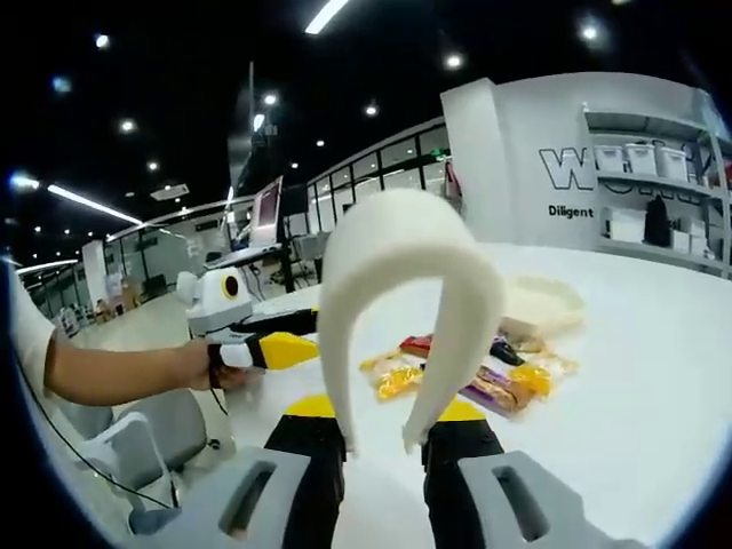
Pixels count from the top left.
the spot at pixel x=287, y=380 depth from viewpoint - 26.2 cm
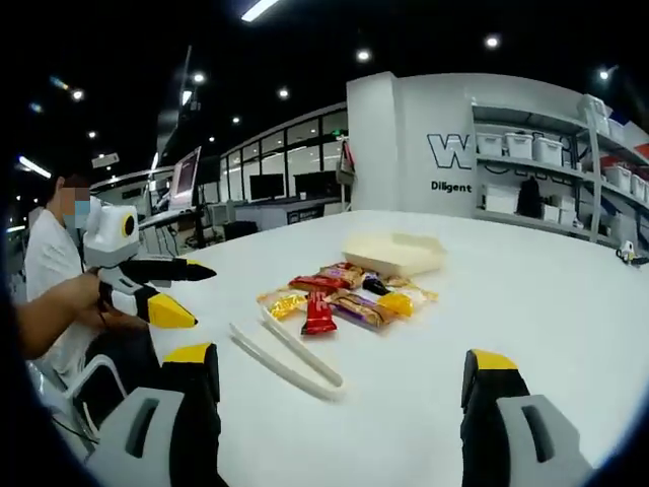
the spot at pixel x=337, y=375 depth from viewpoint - 15.6 cm
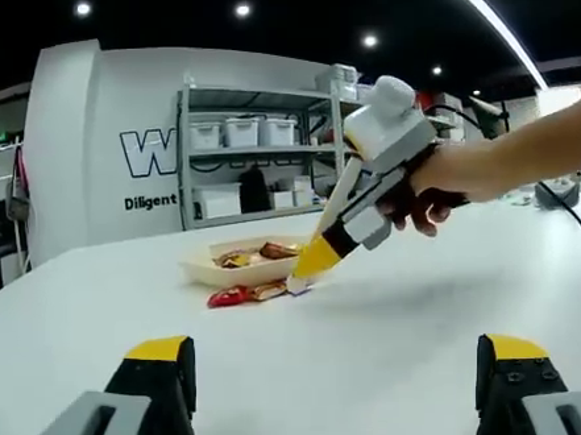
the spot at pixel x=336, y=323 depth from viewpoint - 21.8 cm
